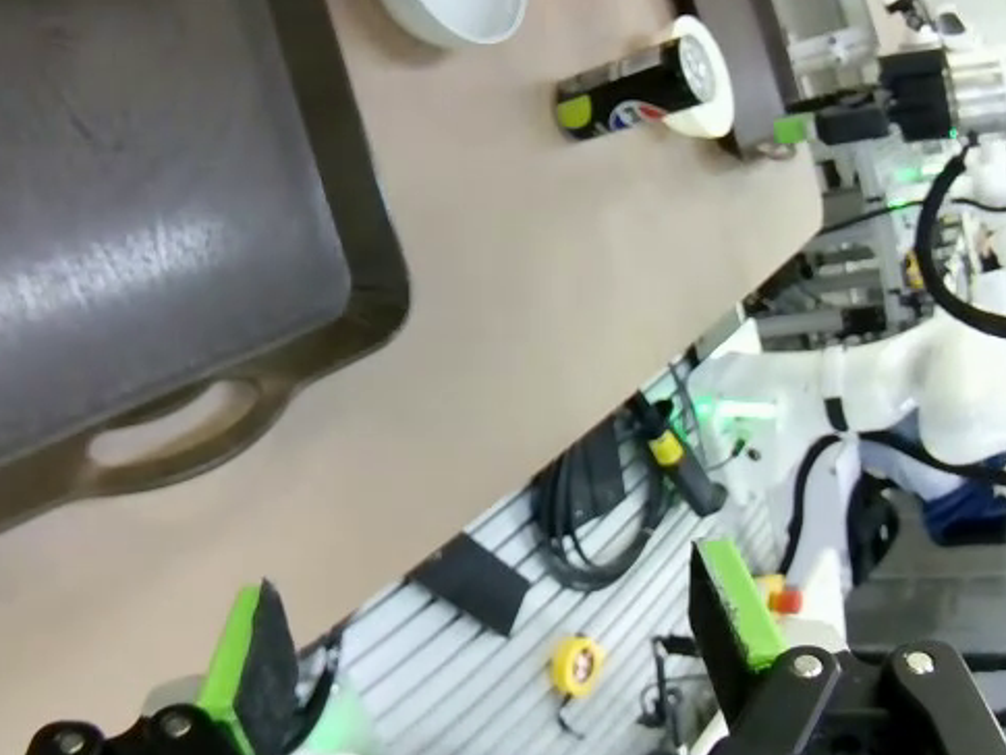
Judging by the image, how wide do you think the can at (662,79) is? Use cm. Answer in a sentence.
The physical width of the can at (662,79) comes out to 4.7 cm.

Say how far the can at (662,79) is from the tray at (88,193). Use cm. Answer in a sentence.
Going straight from the can at (662,79) to the tray at (88,193) covers 36.5 cm.

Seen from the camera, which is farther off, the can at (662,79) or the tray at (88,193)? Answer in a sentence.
Seen from the camera, of the can at (662,79) and the tray at (88,193) the further one is the can.

